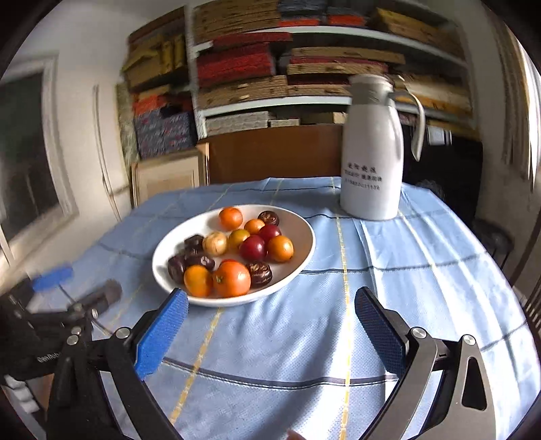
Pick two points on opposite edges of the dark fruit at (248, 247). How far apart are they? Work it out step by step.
Physical size ≈ 3.6 cm
Opposite edges: (239, 249), (264, 246)
Size in the image = sqrt((264 - 239)^2 + (249 - 246)^2) = 25 px
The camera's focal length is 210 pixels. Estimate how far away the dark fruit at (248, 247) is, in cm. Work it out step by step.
Distance = focal length * physical size / size in the image = 210 * 3.6 / 25 = 30.2 cm
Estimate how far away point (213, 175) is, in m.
1.241
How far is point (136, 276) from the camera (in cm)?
30.4
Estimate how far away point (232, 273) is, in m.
0.223
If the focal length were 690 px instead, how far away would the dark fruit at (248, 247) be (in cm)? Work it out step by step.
Distance = focal length * physical size / size in the image = 690 * 3.6 / 25 = 99.4 cm
